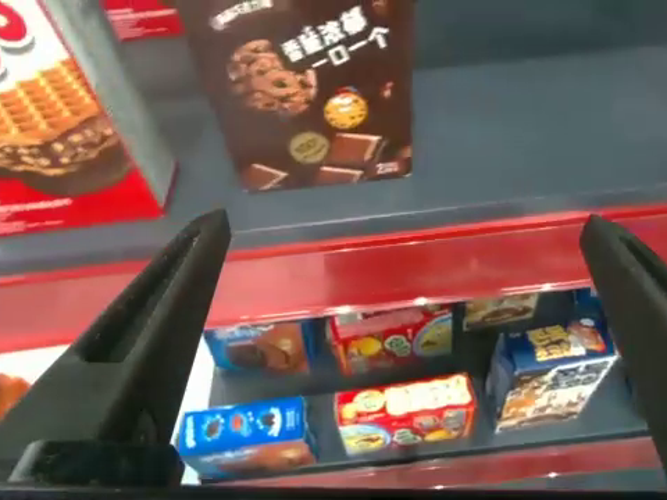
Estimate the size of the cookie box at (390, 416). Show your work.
Actual size ≈ 12.4 cm
Opposite edges: (338, 425), (474, 402)
Size in pixels = √((474 − 338)² + (425 − 402)²) = 138 px
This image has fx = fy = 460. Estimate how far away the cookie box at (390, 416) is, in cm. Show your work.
Distance from the camera = focal length × actual size / size in pixels = 460 × 12.4 / 138 = 41.3 cm
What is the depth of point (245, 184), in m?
0.203
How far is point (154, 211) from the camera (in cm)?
20.1
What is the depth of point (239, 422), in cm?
40.9
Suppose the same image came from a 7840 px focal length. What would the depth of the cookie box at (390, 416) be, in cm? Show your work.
Distance from the camera = focal length × actual size / size in pixels = 7840 × 12.4 / 138 = 704.5 cm
